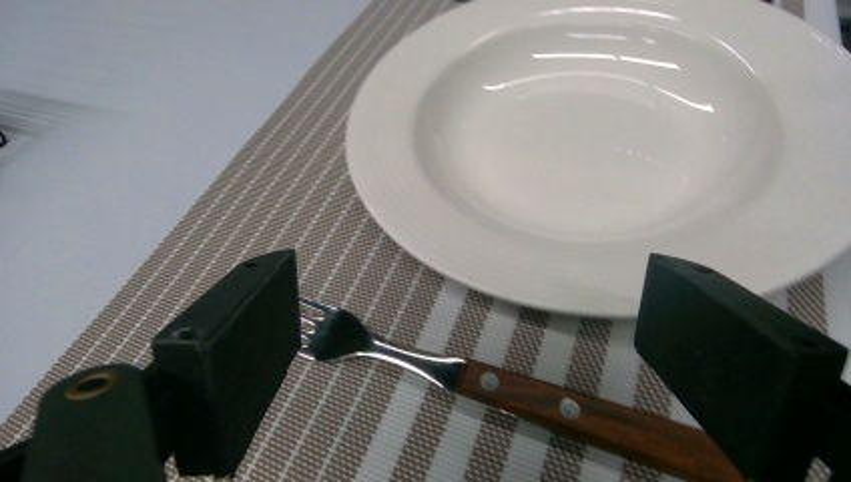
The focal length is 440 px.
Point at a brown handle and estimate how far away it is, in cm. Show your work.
Location: (639, 436)
Edges: (595, 444), (609, 402)
Apparent span = √((609 - 595)² + (444 - 402)²) = 44 px
True span ≈ 1.4 cm
Depth = focal length · true span / apparent span = 440 · 1.4 / 44 = 14.0 cm
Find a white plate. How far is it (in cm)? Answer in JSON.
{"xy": [583, 135], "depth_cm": 21.8}
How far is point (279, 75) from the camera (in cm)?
30.5
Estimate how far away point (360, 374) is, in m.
0.169
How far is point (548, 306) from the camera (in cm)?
13.4
